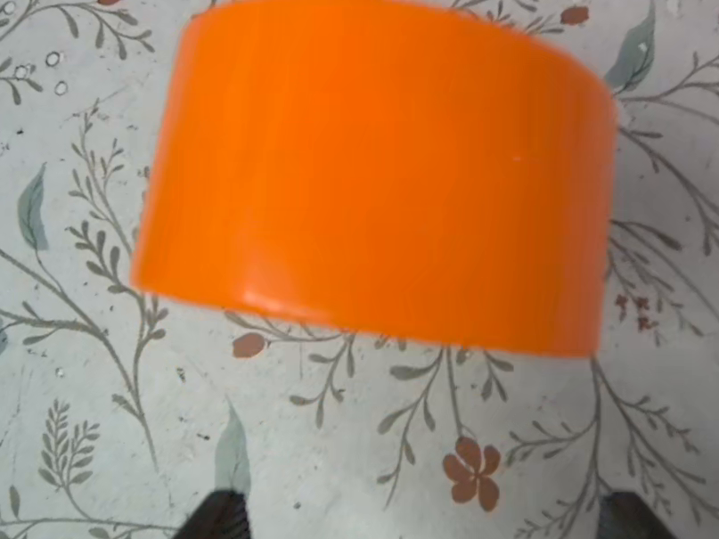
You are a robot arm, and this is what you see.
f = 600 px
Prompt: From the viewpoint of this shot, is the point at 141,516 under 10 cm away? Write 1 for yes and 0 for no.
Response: 0

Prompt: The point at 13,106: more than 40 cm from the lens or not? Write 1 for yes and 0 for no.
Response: 0

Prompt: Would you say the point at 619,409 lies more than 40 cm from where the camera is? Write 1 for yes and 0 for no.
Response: 0

